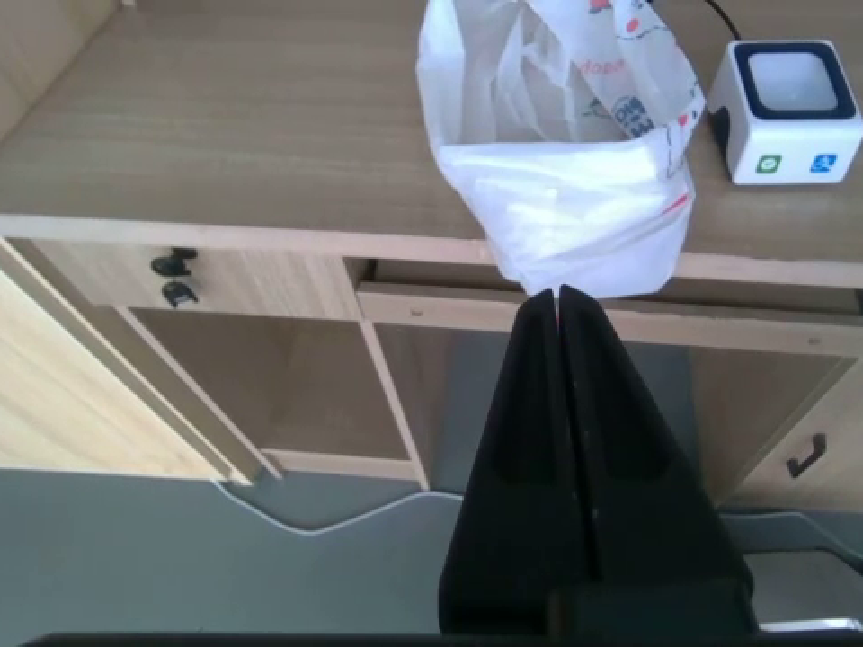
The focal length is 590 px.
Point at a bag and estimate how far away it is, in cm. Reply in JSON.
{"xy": [563, 99], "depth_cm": 51.9}
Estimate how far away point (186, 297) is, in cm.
51.4
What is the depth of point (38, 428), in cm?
80.2
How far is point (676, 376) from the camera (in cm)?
112.6
